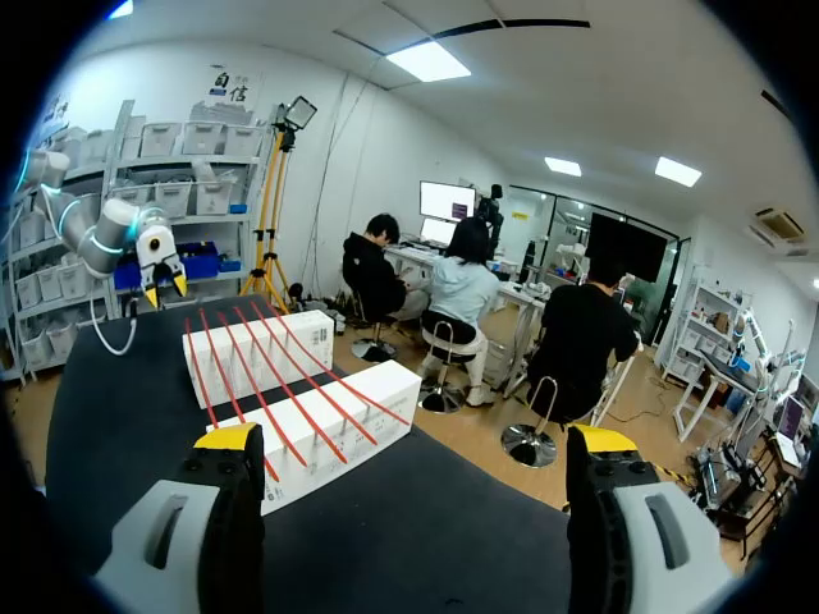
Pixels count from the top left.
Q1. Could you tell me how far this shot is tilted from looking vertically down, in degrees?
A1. 70

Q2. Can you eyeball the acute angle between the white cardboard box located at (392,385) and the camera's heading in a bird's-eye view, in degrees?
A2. 40

